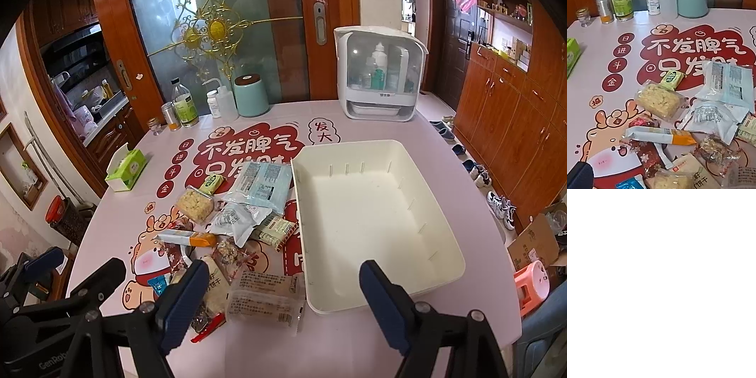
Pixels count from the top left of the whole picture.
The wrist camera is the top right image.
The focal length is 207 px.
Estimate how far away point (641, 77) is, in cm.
51.0
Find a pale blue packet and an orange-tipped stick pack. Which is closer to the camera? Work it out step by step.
Pale blue packet: pixel (727, 83), depth ≈ 43.8 cm
Orange-tipped stick pack: pixel (660, 137), depth ≈ 34.6 cm
Comparison: 34.6 < 43.8
Closer to the camera: orange-tipped stick pack
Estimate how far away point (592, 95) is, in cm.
48.2
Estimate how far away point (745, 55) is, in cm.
54.7
